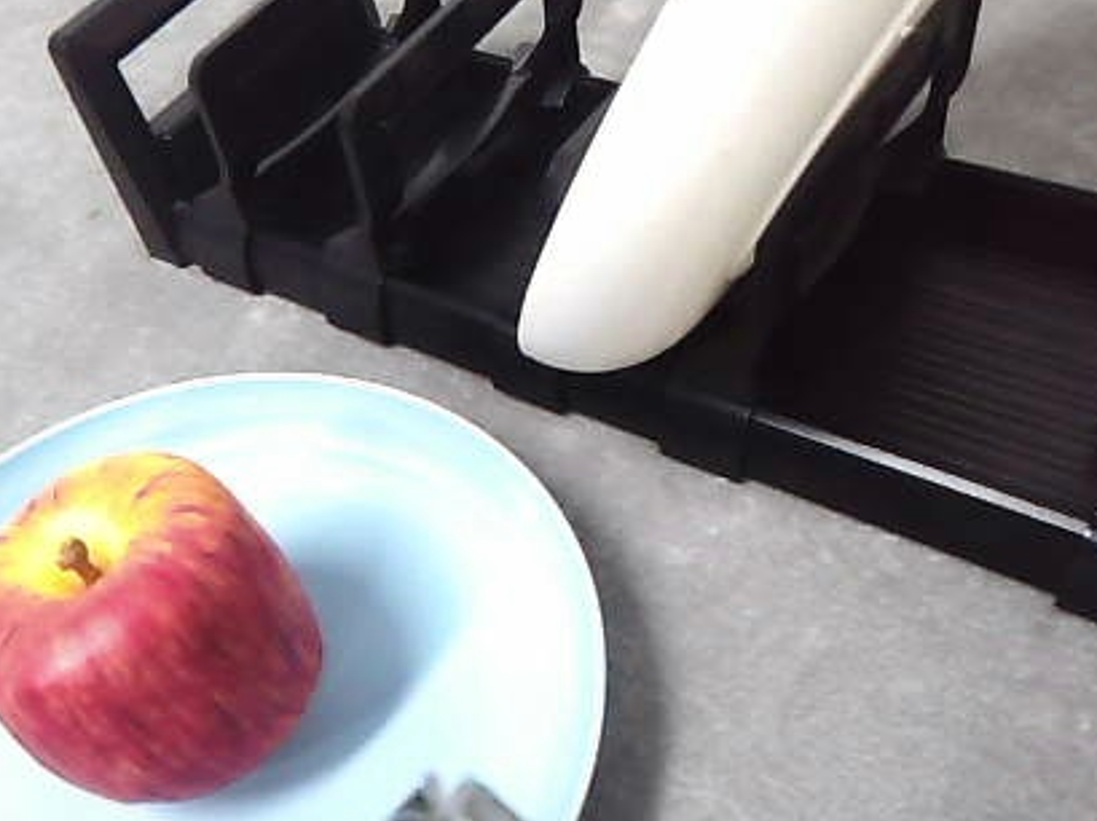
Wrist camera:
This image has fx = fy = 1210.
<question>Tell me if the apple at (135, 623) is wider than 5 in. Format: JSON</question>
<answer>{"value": false}</answer>
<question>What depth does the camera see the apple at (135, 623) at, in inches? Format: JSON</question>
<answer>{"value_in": 9.1}</answer>
